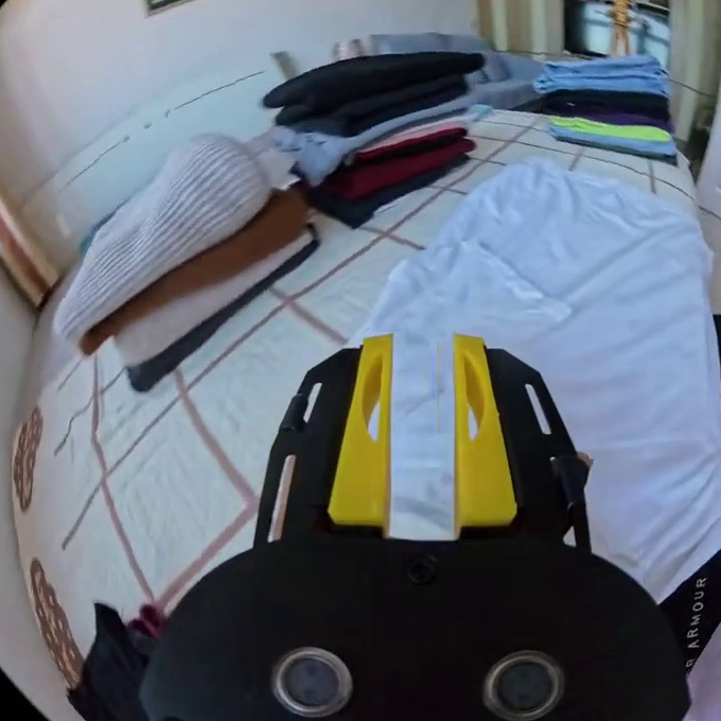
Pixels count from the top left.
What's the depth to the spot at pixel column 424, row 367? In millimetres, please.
321 mm

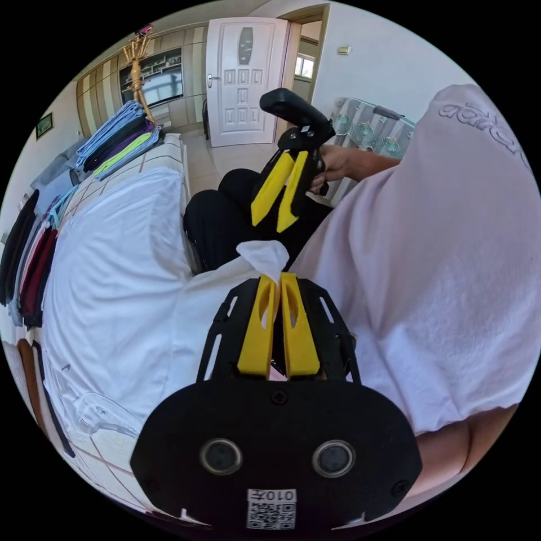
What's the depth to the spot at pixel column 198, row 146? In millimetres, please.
1804 mm

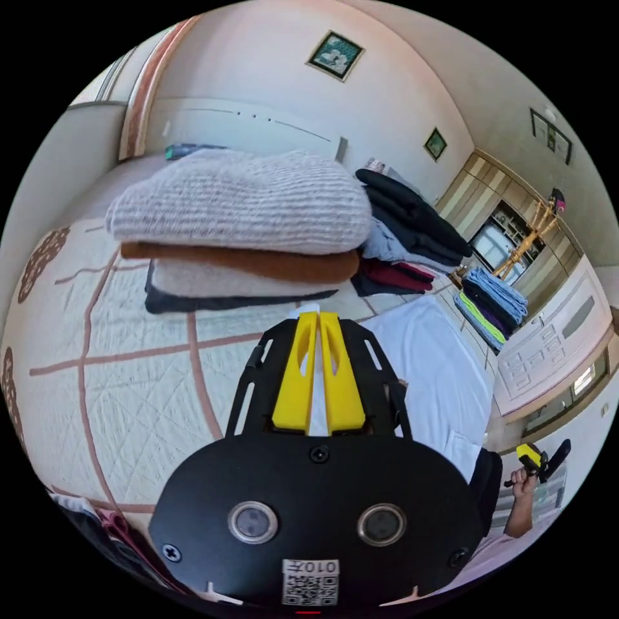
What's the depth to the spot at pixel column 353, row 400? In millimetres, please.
69 mm

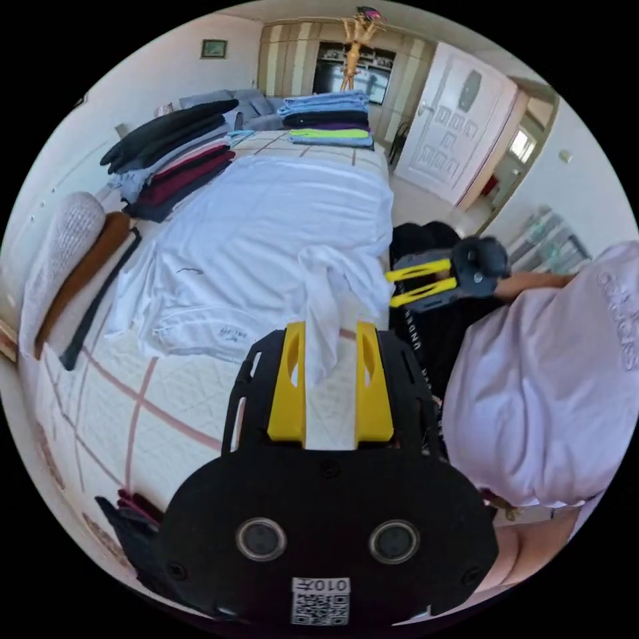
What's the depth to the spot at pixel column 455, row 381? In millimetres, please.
281 mm

